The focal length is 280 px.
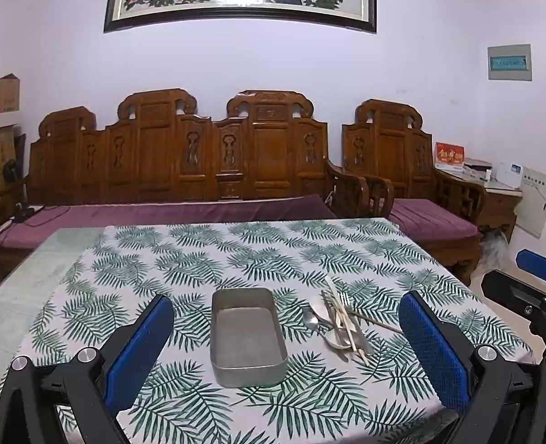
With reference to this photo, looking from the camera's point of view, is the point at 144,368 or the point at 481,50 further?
the point at 481,50

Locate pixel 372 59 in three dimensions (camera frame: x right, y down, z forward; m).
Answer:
(0.649, -1.080, 1.544)

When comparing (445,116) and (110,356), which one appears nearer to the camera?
(110,356)

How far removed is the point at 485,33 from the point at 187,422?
2881mm

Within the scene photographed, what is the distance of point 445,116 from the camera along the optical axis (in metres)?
1.720

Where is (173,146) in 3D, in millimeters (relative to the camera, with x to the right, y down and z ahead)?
(-596, -445, 1552)

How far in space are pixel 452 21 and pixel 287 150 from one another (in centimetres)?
177.4

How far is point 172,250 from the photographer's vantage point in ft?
2.671

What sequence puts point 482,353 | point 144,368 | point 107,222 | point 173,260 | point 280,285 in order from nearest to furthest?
point 482,353 < point 144,368 < point 280,285 < point 173,260 < point 107,222

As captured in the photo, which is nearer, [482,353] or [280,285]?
[482,353]

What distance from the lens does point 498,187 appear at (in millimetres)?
1405

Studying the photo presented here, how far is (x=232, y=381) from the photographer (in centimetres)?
38.3

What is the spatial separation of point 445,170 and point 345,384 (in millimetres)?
1834

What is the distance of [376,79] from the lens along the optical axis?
1597mm

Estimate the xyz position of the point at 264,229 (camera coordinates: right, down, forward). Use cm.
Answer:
(-2.9, 2.5, 97.5)

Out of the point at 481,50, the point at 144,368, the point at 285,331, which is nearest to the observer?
the point at 144,368

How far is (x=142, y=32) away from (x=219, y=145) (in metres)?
0.946

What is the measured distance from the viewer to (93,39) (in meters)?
1.272

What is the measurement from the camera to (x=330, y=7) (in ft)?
4.528

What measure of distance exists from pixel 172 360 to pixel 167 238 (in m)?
0.519

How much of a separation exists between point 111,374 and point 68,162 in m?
1.967

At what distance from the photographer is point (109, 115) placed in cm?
149.0

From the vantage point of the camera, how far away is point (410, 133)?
1695 mm
